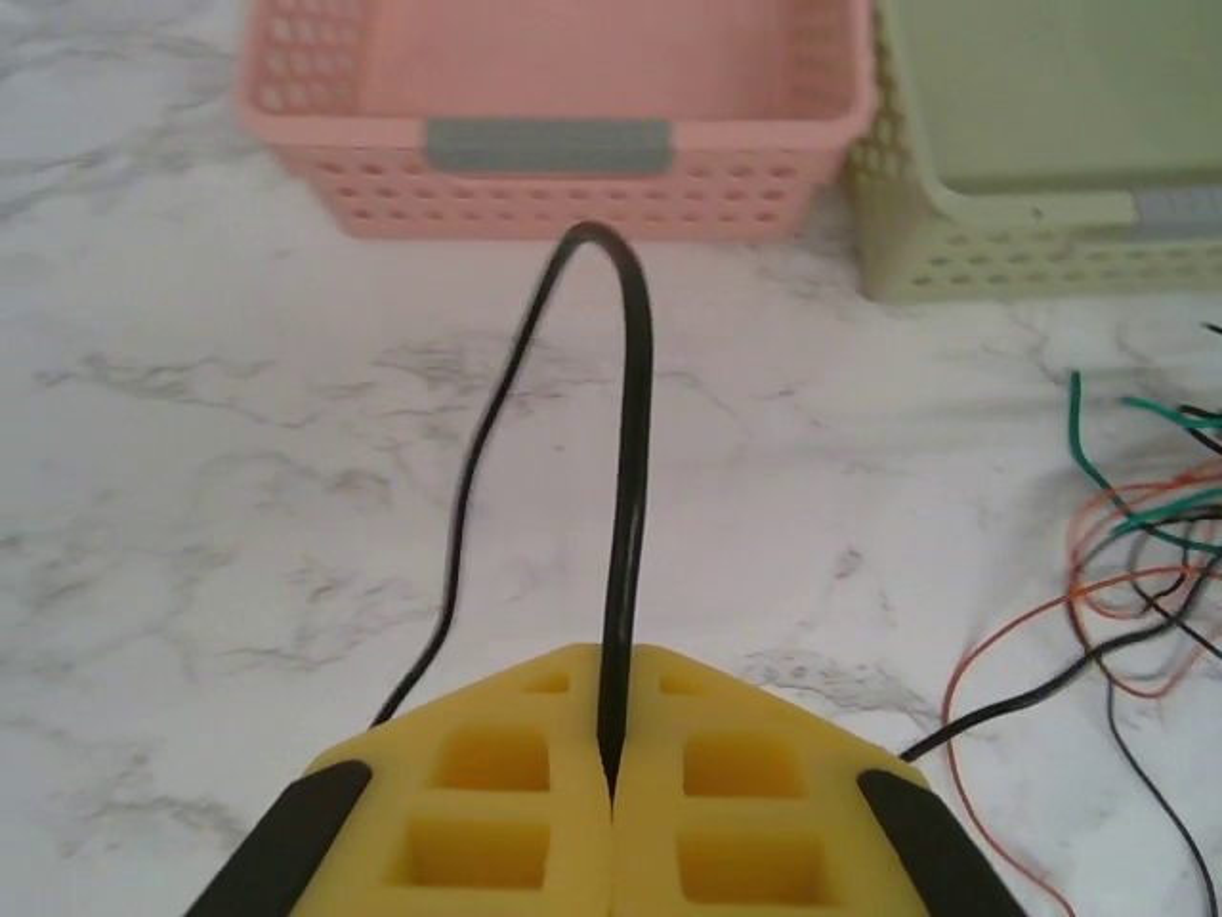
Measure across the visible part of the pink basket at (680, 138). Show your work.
True span ≈ 20.1 cm
Edge pixels: (243, 120), (867, 120)
Span in the image = 867 - 243 = 624 px
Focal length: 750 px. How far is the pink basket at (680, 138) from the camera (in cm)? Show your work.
Distance from the camera = focal length * true span / span in the image = 750 * 20.1 / 624 = 24.2 cm
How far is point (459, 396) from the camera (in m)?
0.30
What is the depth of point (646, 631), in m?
0.27
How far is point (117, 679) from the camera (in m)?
0.27
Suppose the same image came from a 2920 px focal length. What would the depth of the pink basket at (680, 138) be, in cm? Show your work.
Distance from the camera = focal length * true span / span in the image = 2920 * 20.1 / 624 = 94.1 cm
